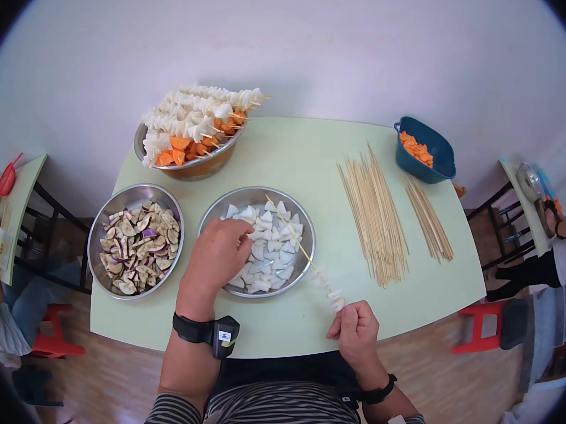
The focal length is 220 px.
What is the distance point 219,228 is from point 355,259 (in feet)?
1.089

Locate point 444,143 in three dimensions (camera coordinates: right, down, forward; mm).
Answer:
(495, -210, 509)

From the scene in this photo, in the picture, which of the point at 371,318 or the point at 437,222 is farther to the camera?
the point at 437,222

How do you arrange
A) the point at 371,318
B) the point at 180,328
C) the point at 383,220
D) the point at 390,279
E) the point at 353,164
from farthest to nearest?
the point at 353,164 → the point at 383,220 → the point at 390,279 → the point at 371,318 → the point at 180,328

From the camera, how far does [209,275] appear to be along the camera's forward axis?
0.271 metres

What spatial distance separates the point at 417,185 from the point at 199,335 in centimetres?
59.9

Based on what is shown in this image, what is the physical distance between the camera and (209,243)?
28.9 cm

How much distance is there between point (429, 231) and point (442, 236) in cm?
4.3

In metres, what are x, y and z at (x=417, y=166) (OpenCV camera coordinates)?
(0.352, -0.119, 0.483)

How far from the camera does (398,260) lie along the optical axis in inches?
16.25

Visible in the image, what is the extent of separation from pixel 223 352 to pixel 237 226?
7.71 inches

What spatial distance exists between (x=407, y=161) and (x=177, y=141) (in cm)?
53.7

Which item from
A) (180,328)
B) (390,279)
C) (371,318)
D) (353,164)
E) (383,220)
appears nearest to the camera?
(180,328)

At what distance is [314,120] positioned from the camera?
536 millimetres

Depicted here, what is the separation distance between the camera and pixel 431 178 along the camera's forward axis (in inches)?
18.96

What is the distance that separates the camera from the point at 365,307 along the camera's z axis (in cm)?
29.7

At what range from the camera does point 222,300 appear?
34.1cm

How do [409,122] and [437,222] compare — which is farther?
[409,122]

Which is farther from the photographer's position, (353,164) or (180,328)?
(353,164)

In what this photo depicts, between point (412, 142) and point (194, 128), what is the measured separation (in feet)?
1.918

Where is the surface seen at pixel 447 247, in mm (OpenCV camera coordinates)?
(411, 90, 428)

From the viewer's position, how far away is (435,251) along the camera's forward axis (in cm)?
42.9

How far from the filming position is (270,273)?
0.382 meters
